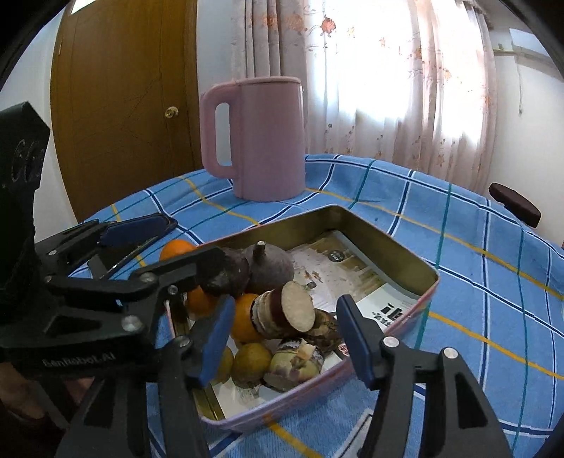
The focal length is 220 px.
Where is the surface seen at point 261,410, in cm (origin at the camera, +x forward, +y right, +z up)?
(8.1, -1.1, -8.1)

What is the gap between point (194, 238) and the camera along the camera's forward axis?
0.895 feet

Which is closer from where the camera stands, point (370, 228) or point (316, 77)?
point (370, 228)

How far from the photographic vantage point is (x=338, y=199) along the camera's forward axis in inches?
14.08

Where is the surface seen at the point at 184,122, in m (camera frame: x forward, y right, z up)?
(0.811, -0.460, 0.556)

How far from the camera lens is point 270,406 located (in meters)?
0.083

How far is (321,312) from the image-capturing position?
0.505ft

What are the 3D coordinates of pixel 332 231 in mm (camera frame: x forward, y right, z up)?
(262, 59, 14)

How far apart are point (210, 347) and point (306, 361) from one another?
0.060m

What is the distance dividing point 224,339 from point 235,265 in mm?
61

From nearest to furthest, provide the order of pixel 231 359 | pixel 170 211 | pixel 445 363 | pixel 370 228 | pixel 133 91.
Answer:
1. pixel 445 363
2. pixel 231 359
3. pixel 370 228
4. pixel 170 211
5. pixel 133 91

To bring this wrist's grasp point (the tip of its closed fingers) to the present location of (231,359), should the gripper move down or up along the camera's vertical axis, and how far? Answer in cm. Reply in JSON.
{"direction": "down", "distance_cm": 4.3}

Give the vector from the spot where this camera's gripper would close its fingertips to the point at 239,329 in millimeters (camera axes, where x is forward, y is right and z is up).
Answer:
(12, -33, -25)

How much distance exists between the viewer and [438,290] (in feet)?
0.612

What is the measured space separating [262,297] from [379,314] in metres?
0.107

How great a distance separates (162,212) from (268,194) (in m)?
0.194

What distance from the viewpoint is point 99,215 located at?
0.302m

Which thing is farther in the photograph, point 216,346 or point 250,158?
point 250,158

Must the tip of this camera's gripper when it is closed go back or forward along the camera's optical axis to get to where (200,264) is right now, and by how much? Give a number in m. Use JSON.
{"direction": "back", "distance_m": 0.024}

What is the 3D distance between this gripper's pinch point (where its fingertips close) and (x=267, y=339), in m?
0.030

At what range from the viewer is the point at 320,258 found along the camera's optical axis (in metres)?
0.236

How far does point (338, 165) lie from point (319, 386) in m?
0.389

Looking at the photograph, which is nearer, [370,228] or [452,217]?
[370,228]

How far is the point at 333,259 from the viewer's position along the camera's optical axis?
0.766ft

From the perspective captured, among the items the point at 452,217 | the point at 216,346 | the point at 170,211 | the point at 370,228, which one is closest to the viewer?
the point at 216,346

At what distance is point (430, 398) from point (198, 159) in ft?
3.644

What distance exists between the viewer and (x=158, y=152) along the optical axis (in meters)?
0.814
